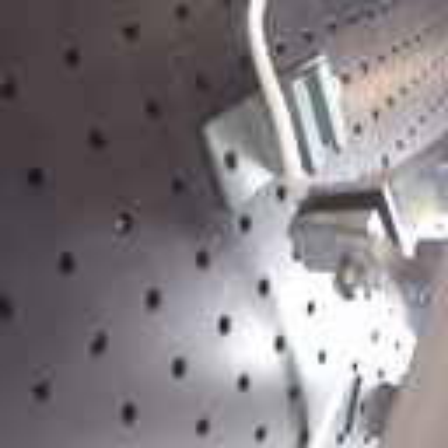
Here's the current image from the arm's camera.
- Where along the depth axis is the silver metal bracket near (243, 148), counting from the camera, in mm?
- 151 mm
